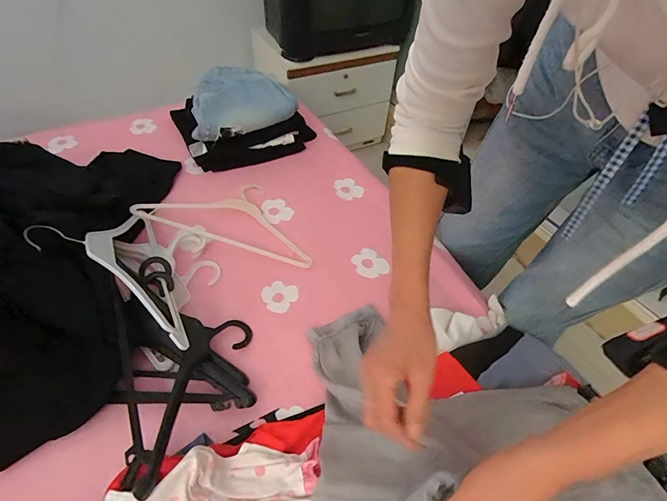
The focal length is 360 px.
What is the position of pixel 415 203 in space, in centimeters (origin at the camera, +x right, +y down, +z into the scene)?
(9.0, -5.2, 39.4)

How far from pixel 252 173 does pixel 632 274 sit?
76.5 cm

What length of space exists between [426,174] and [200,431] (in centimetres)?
46.4

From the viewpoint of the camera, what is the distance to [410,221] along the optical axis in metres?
0.394

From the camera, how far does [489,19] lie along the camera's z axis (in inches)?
11.00

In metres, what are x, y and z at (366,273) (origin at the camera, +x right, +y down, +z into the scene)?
(0.066, 0.047, 0.720)

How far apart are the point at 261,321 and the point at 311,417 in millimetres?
204

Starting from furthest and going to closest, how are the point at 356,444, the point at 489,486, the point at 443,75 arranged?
the point at 356,444
the point at 443,75
the point at 489,486

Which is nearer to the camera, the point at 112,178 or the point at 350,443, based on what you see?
the point at 350,443

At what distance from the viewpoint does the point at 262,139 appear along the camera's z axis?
35.54 inches

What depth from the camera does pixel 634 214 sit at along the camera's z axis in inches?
17.95

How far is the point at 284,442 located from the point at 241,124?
0.692m

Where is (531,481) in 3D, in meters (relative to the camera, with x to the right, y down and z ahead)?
(0.160, 0.187, 0.289)

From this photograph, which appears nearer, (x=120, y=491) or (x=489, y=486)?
(x=489, y=486)

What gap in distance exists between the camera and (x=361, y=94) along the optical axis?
160.7cm

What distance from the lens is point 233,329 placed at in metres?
0.609

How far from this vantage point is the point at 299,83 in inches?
54.69

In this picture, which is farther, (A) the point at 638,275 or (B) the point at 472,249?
(B) the point at 472,249

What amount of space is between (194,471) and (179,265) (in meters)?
0.378

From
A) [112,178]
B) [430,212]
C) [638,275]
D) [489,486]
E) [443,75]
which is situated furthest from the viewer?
[112,178]

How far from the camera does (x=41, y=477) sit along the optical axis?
47.1 cm

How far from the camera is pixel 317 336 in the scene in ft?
1.950

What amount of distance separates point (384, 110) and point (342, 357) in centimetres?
148.3
